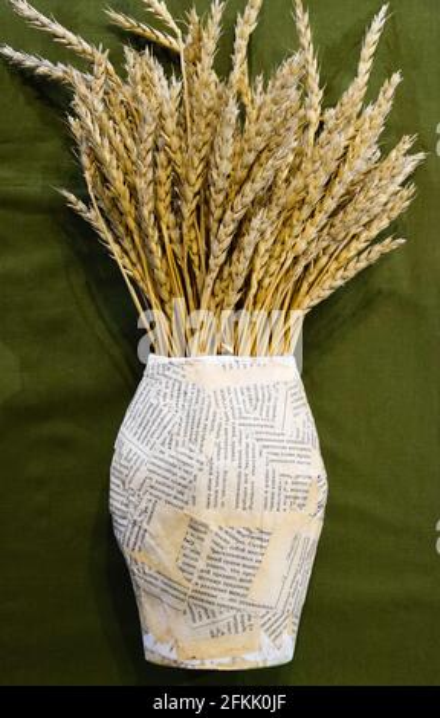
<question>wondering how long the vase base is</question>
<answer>~10.1cm.</answer>
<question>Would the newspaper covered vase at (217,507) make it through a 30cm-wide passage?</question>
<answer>Yes.</answer>
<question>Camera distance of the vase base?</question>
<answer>~88.2cm.</answer>
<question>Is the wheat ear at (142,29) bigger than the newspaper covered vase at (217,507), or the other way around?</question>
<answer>The newspaper covered vase.</answer>
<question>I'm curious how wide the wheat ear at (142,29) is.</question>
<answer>~0.9cm.</answer>
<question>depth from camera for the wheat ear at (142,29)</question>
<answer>~95.9cm.</answer>
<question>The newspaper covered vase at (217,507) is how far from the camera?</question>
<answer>~86.9cm.</answer>
